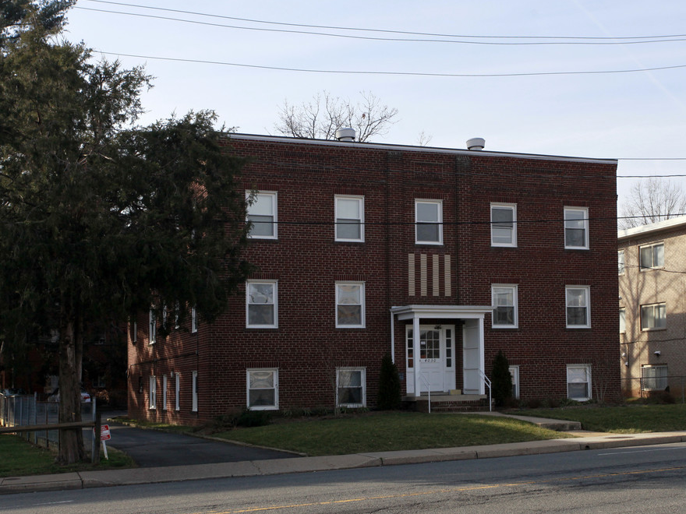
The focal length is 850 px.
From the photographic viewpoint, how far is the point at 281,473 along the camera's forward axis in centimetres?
1561

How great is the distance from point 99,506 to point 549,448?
9938mm

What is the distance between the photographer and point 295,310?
27262 mm

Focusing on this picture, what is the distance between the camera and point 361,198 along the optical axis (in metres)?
28.2

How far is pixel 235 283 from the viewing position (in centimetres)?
1850

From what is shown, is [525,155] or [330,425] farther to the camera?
[525,155]

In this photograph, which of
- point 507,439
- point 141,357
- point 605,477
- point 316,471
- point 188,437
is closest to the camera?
point 605,477

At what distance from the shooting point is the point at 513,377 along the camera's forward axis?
95.4 feet

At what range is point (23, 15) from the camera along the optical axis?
32.2 metres

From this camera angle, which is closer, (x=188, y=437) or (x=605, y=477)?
(x=605, y=477)

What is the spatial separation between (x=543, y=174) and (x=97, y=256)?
18.8 meters

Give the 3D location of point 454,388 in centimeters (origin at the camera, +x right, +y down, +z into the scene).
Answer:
(381, 448, 2877)

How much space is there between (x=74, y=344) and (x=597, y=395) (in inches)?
766

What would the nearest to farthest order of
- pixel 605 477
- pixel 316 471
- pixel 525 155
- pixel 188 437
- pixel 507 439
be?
1. pixel 605 477
2. pixel 316 471
3. pixel 507 439
4. pixel 188 437
5. pixel 525 155

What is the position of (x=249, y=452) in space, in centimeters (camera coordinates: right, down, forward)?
(-210, 442, 1913)

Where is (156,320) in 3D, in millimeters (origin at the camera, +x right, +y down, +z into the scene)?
(-4048, 1379, 18457)

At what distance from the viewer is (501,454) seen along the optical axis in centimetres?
1750

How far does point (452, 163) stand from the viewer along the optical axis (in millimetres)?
29106

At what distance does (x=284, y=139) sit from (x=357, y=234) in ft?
12.9

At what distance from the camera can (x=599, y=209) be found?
3082 centimetres

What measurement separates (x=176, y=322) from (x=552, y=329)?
16.3 metres

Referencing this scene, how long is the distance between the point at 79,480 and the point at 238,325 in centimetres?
1179

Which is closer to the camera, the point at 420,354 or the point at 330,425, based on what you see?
the point at 330,425
